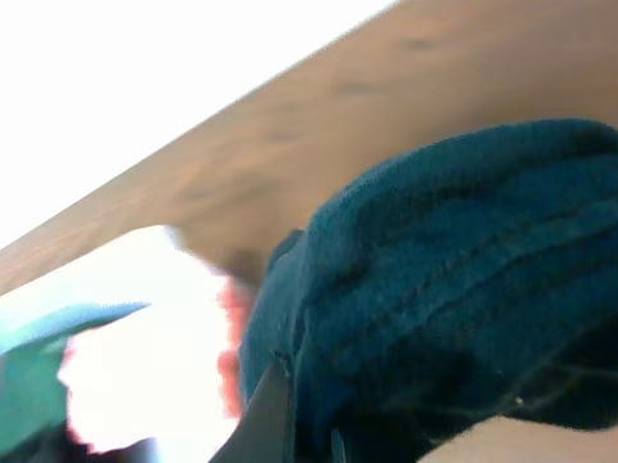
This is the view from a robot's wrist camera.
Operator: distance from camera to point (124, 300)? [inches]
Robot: Roughly 16.3 in from the viewpoint.
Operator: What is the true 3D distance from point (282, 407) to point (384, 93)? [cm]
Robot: Close to 40.0 cm.
